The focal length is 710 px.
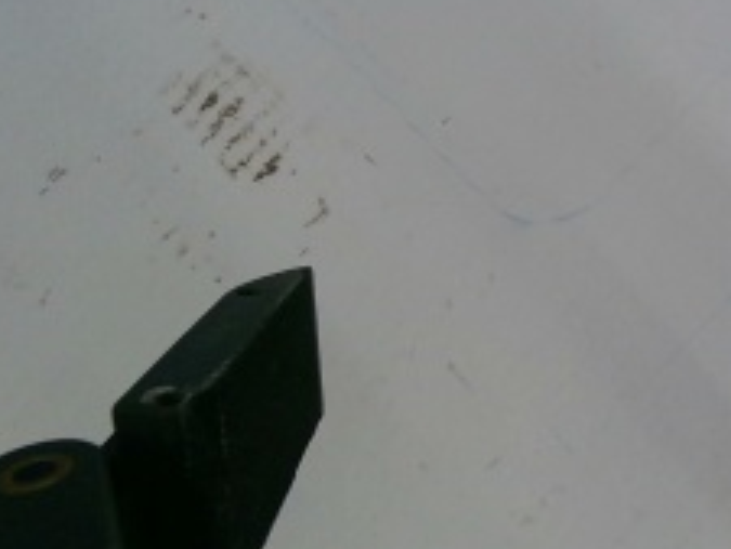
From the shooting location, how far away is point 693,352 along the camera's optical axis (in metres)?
0.28

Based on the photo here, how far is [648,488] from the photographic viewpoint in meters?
0.28

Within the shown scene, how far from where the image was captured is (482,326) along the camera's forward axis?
12.10 inches

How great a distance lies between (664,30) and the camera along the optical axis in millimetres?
309

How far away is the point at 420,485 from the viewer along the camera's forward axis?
0.994ft

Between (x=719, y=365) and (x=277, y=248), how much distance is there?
20.3 cm

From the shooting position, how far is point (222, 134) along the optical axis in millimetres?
350

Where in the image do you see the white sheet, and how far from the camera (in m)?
[488, 177], 0.317 m

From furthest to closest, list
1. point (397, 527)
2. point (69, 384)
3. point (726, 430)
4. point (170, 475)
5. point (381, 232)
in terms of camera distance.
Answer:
point (69, 384) > point (381, 232) > point (397, 527) > point (726, 430) > point (170, 475)

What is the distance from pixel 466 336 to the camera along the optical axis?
0.31 metres

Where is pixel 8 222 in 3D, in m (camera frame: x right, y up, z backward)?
(-0.166, 0.025, -0.368)

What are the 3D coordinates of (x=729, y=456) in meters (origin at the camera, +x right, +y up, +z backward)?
(0.152, -0.077, -0.274)

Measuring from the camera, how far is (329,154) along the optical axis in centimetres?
33.7

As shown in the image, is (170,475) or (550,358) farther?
(550,358)

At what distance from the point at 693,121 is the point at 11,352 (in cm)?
33.0

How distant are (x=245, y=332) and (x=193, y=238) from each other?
0.27 m

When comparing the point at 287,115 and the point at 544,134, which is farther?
the point at 287,115

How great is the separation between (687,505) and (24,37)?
0.38 metres
